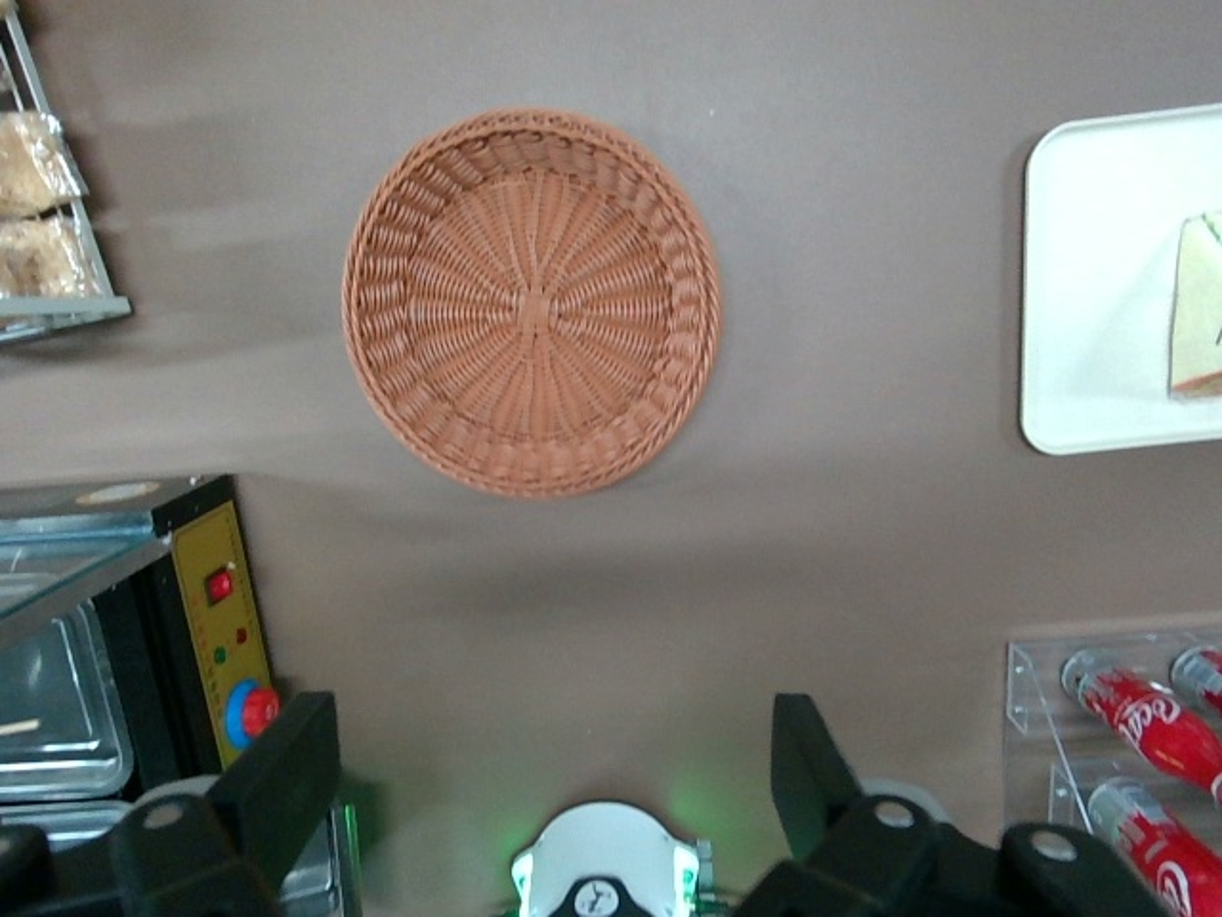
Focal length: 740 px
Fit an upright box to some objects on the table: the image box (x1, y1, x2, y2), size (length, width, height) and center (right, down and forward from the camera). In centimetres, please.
round wicker basket: [342, 109, 720, 497]; [28.7, 28.5, 5.1]; [-6.3, -11.7, 59.9] cm

